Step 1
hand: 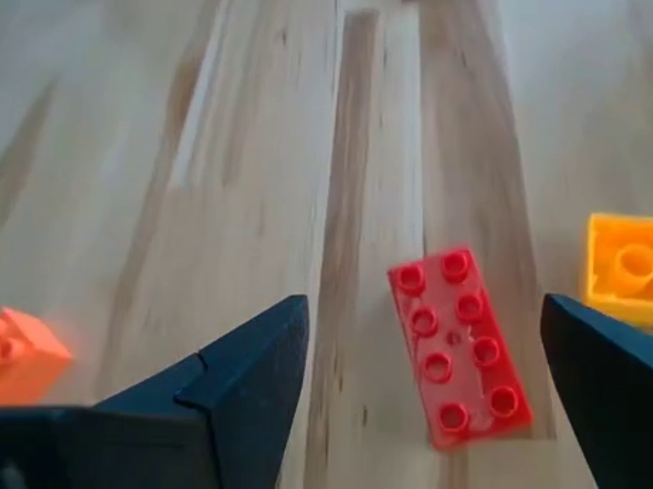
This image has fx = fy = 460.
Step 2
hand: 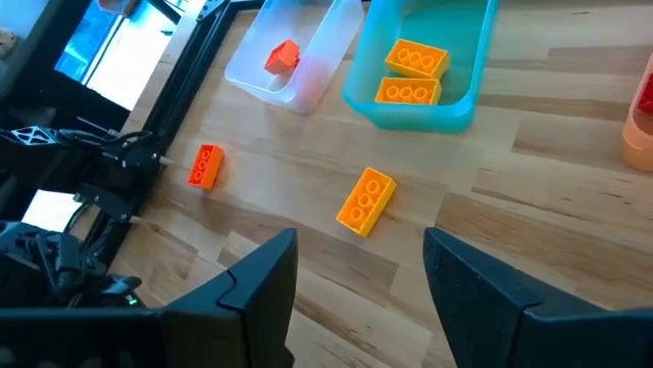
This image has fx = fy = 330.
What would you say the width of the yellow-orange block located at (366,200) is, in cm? 3.9
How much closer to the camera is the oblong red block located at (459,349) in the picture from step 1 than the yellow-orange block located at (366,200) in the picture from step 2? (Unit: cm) 19.4
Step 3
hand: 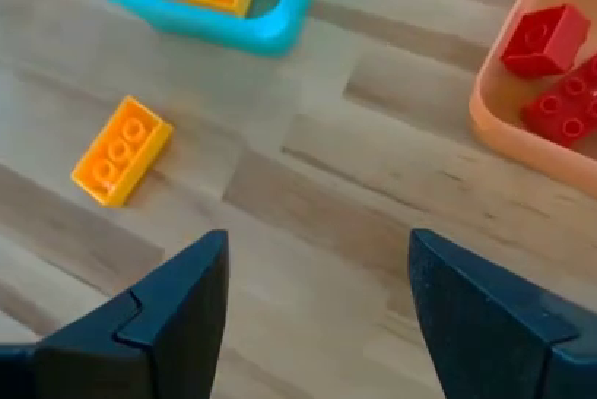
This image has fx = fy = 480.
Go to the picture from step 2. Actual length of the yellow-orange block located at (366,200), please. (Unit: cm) 6.6
